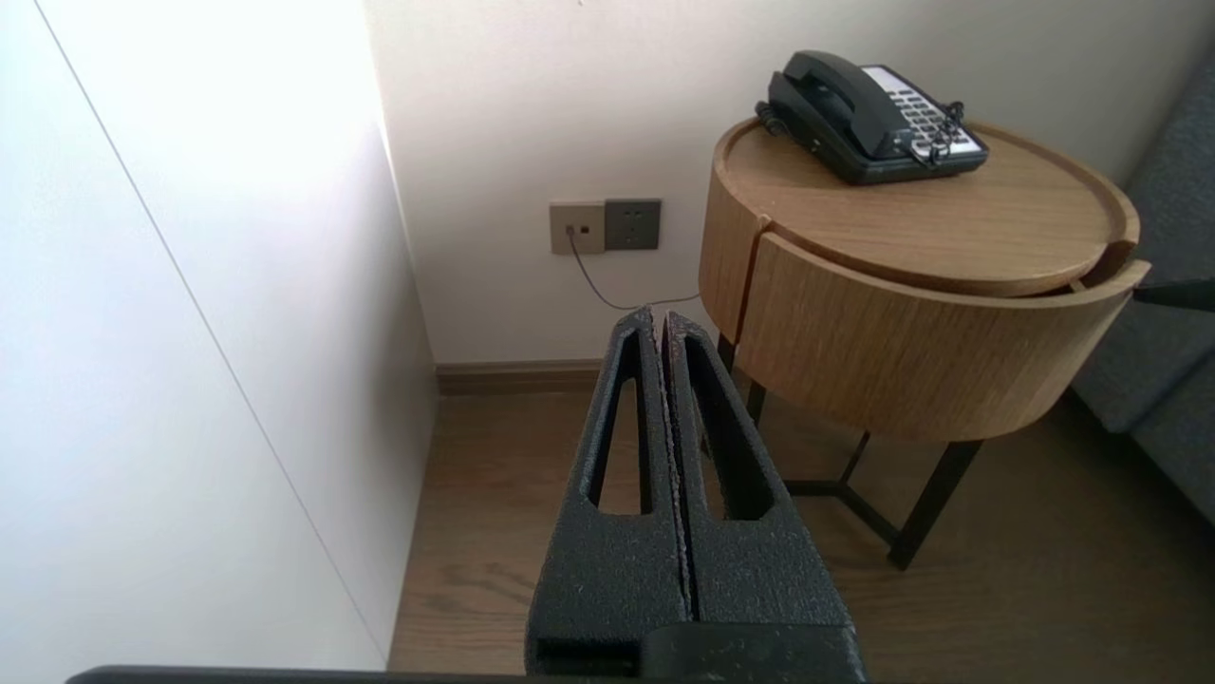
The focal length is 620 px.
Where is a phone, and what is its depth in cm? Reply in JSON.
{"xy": [884, 134], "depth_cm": 58.4}
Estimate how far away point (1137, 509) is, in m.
1.01
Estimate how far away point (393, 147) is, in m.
0.86
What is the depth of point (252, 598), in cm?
47.6
